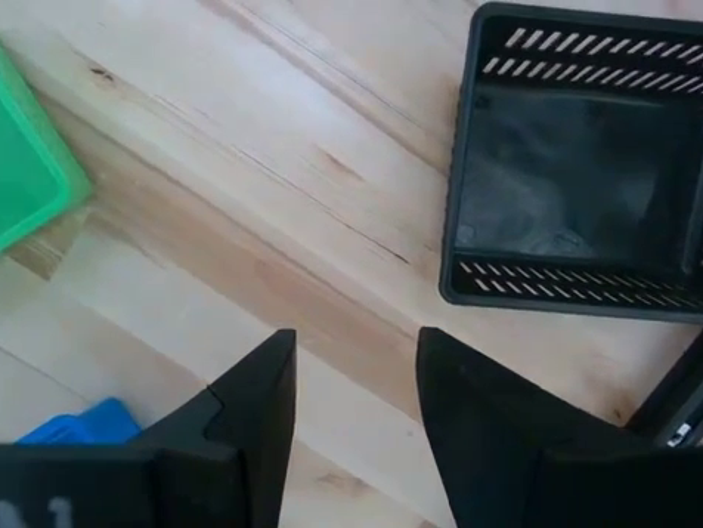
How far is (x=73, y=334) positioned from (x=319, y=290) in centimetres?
12.9

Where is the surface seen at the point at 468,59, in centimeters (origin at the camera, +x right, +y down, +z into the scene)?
(4.3, -7.6, 18.1)

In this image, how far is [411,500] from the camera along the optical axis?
0.265m

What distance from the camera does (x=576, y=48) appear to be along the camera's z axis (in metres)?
0.199

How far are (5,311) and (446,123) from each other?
240 mm

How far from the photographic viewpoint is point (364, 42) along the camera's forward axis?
0.744ft

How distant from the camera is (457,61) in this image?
232 mm

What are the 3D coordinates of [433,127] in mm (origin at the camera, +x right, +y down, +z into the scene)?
(39, -66, 236)

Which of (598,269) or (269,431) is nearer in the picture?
(269,431)

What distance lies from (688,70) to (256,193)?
0.644ft

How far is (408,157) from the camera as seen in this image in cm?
23.7

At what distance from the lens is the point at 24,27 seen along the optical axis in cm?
20.9

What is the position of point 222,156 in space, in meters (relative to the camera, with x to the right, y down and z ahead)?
(-0.063, -0.052, 0.228)

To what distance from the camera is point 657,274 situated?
0.257 m

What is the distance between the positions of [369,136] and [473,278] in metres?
0.084

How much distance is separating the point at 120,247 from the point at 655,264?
0.272m

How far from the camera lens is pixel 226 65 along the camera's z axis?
22.2cm

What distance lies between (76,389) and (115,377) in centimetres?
2.2

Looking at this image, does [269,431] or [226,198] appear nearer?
[269,431]

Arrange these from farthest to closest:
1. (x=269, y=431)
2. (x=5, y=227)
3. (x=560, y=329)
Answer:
(x=560, y=329) > (x=5, y=227) > (x=269, y=431)

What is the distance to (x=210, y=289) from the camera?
0.237 m

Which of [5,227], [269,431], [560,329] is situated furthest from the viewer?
[560,329]
